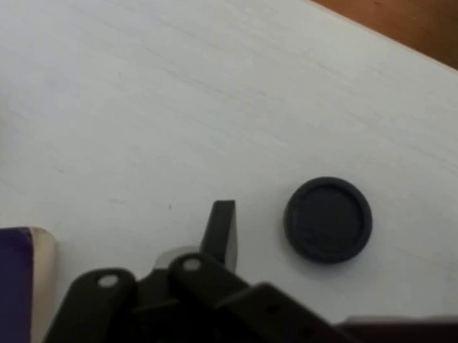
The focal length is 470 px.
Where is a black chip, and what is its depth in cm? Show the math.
Location: (329, 219)
Edges: (284, 220), (372, 220)
Span in pixels = 372 - 284 = 88 px
Real span ~ 3.2 cm
Distance = focal length * real span / span in pixels = 470 * 3.2 / 88 = 17.1 cm
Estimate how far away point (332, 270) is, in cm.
16.7
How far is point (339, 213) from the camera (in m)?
0.168
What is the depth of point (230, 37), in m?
0.190
